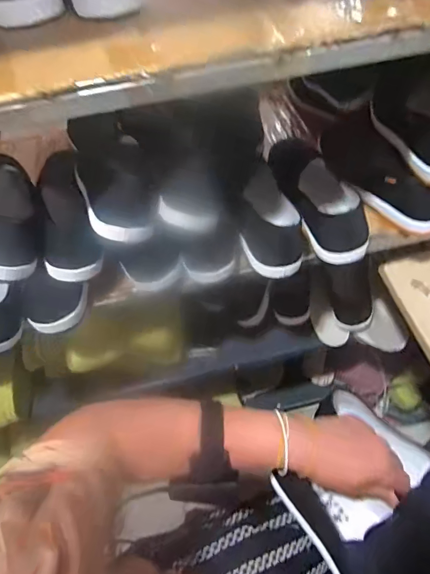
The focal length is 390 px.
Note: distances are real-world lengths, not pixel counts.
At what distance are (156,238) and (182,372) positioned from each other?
38.9cm

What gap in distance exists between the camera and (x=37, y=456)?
28.2 centimetres

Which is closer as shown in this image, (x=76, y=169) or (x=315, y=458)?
(x=315, y=458)

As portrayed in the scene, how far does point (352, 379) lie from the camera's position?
1.086 meters

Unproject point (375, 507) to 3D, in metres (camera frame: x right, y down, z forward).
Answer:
(0.163, 0.224, 0.400)

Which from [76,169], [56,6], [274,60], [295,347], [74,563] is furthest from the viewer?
[295,347]

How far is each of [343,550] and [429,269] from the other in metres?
0.453

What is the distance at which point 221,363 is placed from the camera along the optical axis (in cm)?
87.3

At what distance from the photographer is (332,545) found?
37.6 centimetres

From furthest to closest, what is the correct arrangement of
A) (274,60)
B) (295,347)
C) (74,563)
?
(295,347)
(274,60)
(74,563)

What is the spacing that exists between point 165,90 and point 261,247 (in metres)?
0.288

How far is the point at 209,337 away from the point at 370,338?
1.091ft

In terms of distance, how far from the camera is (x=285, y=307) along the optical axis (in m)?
0.838

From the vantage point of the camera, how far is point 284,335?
843 millimetres

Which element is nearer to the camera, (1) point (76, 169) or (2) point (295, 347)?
(1) point (76, 169)

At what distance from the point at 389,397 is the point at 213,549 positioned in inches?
29.67

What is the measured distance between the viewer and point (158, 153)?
575mm

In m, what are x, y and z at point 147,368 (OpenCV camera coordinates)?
(-0.149, 0.181, 0.874)

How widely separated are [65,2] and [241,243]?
0.345m

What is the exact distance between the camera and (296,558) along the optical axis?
1.553ft

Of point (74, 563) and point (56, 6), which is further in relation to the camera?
point (56, 6)

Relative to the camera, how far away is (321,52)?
0.353 metres

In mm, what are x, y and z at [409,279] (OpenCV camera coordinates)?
(316, -12, 640)
